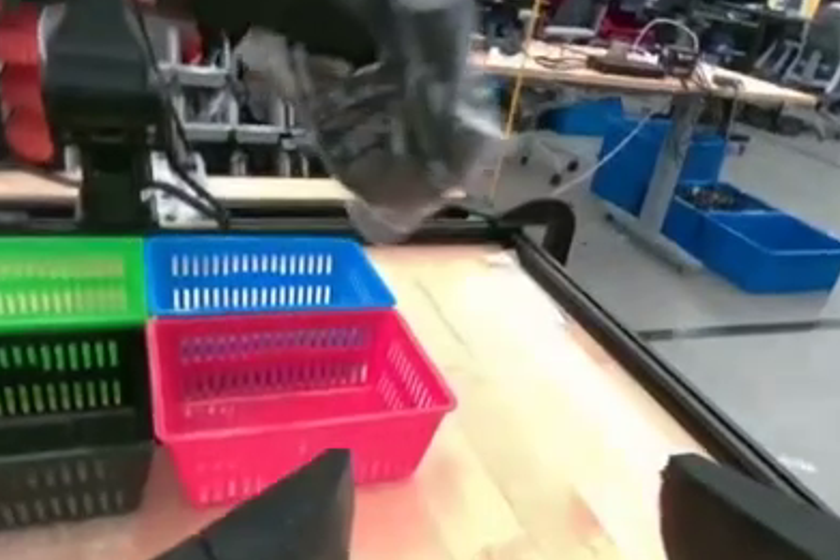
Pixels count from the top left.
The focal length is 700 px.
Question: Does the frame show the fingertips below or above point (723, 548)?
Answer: In the frame, the fingertips are above point (723, 548).

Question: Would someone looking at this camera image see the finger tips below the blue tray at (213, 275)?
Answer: Yes.

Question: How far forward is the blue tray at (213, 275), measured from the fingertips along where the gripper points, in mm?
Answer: 378 millimeters ahead.

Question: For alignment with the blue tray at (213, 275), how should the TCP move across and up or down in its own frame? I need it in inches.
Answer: It's 6.6 inches to the left and 2.3 inches down in the gripper's frame.

